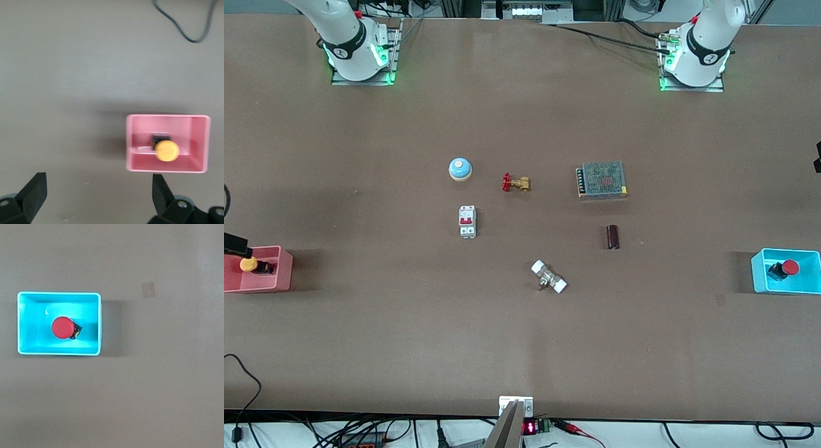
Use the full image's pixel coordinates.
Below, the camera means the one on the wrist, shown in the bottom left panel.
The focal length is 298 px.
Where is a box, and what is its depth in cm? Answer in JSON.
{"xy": [59, 298], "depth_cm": 53.5}
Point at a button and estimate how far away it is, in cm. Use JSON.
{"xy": [62, 326], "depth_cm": 50.5}
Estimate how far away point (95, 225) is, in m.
0.571
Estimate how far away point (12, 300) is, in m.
0.581
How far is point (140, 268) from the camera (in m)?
0.577
